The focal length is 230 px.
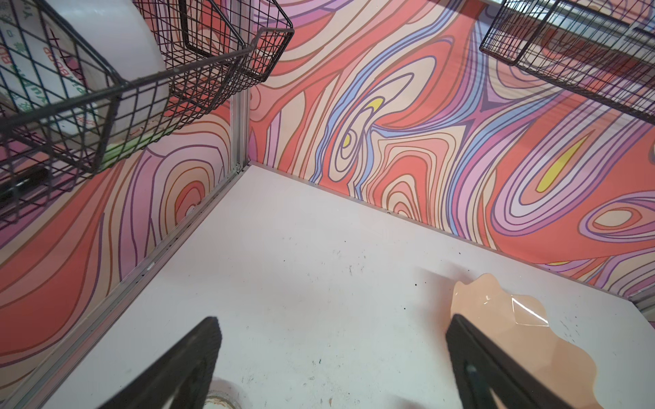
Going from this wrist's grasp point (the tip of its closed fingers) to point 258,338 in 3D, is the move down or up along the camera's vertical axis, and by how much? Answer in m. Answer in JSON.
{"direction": "down", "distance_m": 0.137}

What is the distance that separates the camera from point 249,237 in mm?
454

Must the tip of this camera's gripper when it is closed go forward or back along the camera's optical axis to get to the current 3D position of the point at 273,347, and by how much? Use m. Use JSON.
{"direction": "forward", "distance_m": 0.238}

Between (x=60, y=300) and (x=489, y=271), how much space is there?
0.791 meters

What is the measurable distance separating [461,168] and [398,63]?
28.1 cm

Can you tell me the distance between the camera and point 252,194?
0.539 meters

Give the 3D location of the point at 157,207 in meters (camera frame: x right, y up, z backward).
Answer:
(-0.310, -0.011, -0.415)

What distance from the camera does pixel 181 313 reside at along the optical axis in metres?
0.332

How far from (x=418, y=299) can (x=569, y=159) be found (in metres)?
0.453

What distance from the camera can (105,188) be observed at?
1.015ft

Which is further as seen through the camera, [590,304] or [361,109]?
[590,304]

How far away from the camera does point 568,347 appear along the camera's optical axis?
399mm

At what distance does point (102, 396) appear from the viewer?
0.256 meters

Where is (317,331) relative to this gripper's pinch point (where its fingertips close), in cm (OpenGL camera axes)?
(-1.8, -14.3, -26.9)

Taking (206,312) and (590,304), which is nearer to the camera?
(206,312)

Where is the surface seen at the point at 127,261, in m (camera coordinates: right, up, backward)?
(-0.338, -0.095, -0.384)

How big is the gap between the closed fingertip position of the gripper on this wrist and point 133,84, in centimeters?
13.9

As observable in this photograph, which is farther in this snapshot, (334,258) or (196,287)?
(334,258)

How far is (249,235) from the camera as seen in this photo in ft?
1.501

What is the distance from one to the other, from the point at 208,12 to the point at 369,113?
0.352m

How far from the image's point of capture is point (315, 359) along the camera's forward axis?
0.336m

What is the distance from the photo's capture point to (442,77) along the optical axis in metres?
0.472

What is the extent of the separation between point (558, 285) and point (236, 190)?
2.795ft

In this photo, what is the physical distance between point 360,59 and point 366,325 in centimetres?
48.4

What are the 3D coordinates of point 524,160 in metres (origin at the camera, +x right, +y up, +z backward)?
(0.453, 0.087, -0.529)

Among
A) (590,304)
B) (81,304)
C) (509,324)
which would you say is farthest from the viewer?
(590,304)

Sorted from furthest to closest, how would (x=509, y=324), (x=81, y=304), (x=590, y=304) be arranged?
(x=590, y=304), (x=509, y=324), (x=81, y=304)
